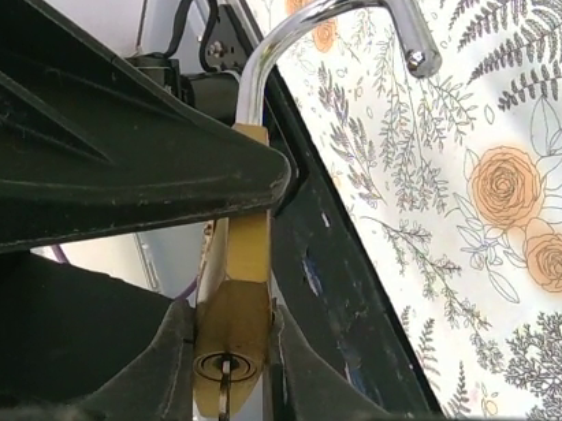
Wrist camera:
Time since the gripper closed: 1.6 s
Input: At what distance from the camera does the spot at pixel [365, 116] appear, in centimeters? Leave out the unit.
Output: 35
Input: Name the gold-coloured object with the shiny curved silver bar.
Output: A brass padlock
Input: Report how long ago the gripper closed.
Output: 1.6 s
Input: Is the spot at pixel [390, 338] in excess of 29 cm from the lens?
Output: yes
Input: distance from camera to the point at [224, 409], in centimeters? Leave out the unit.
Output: 13
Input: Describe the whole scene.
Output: Black gripper fingers are holding a metal lock with its curved shackle open. On the right is a white surface printed with orange flowers and dark leafy sprigs, bordered by a dark edge.
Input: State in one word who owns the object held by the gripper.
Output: Unknown
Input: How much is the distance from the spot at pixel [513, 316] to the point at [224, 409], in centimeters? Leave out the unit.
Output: 19
